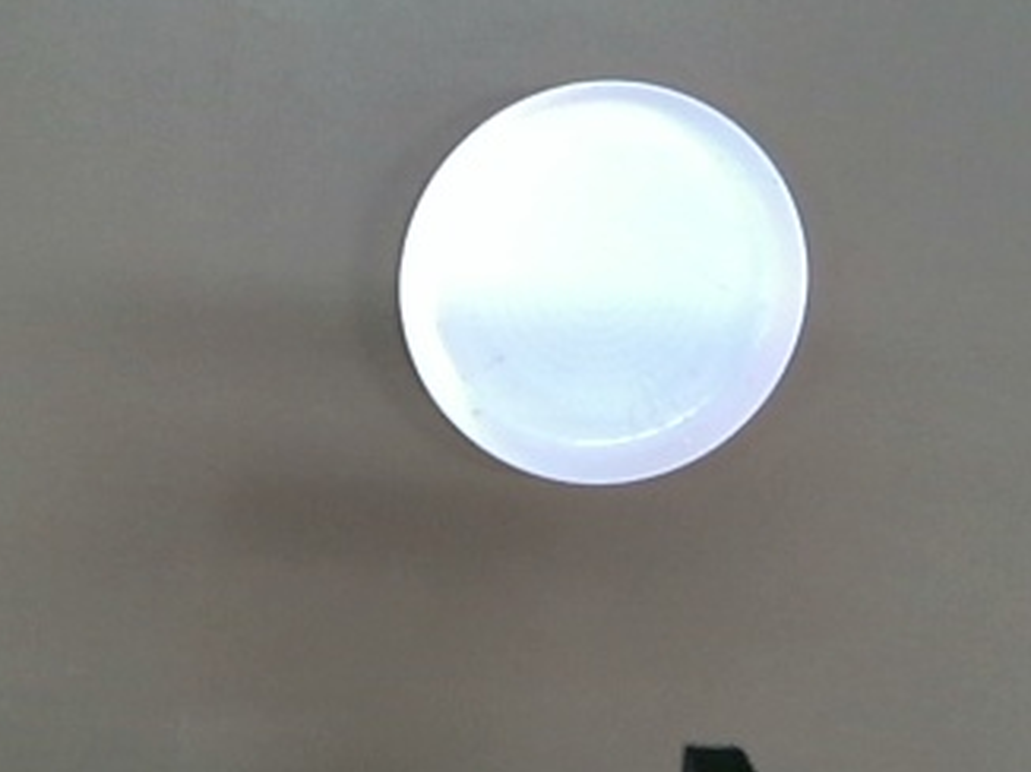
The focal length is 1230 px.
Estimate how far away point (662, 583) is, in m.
0.600
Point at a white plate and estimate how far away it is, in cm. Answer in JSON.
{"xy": [605, 245], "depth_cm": 56.8}
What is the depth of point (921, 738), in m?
0.616
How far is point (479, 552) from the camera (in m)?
0.595
